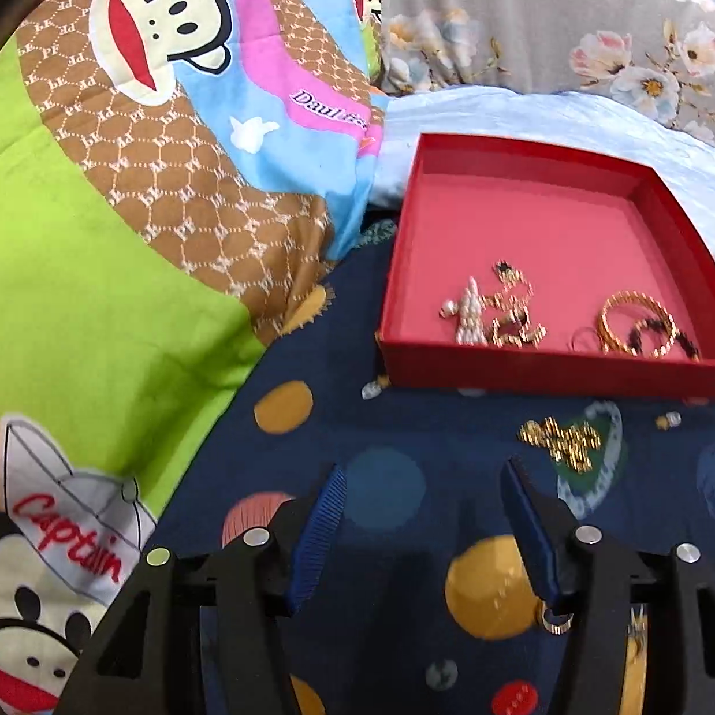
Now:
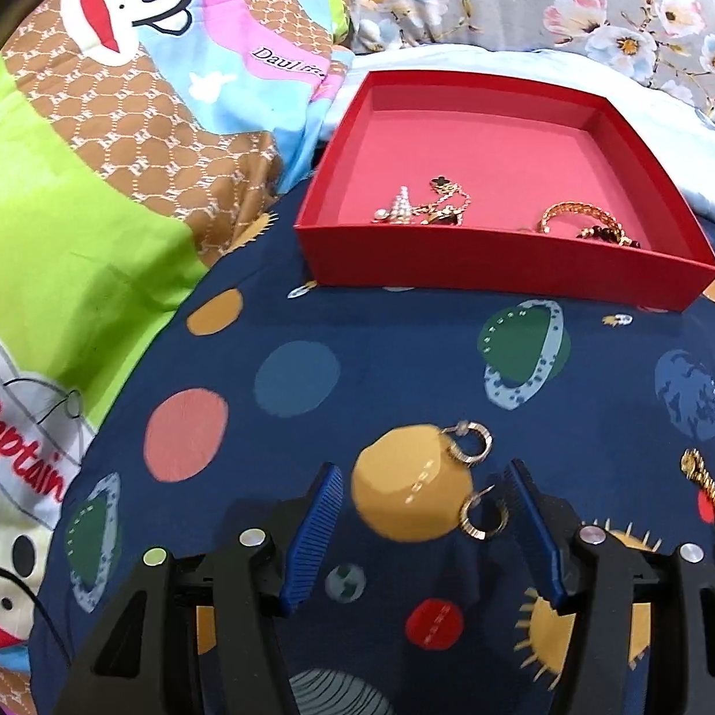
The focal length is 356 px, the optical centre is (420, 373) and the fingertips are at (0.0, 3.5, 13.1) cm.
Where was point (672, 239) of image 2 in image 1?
out of view
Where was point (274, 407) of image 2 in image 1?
[363, 521]
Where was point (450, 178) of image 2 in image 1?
[511, 264]
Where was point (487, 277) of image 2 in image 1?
[557, 387]
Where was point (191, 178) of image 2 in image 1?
[241, 244]
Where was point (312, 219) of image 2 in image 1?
[395, 331]
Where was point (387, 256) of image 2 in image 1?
[464, 368]
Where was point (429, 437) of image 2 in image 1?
[510, 547]
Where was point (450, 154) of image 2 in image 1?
[507, 232]
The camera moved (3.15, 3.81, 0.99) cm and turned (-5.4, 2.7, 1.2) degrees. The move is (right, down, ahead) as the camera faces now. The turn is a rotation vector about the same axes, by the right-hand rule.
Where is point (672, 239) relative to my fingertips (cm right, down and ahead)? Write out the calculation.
Same point in image 1: out of view, so can't triangulate
Estimated depth ≈ 19.0 cm
Right of the camera ≈ 17.6 cm
Down from the camera ≈ -9.4 cm
From the fingertips = (right, down, depth) - fingertips = (17.6, -9.4, 19.0) - (0.0, 3.5, 13.1) = (17.6, -12.9, 5.9) cm
Between the fingers? no
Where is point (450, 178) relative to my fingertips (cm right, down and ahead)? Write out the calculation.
Same point in image 1: (511, 264)
Lens distortion: too large to triangulate
Estimated depth ≈ 23.4 cm
Right of the camera ≈ 2.2 cm
Down from the camera ≈ -14.4 cm
From the fingertips = (right, down, depth) - fingertips = (2.2, -14.4, 23.4) - (0.0, 3.5, 13.1) = (2.2, -17.9, 10.3) cm
Between the fingers? no
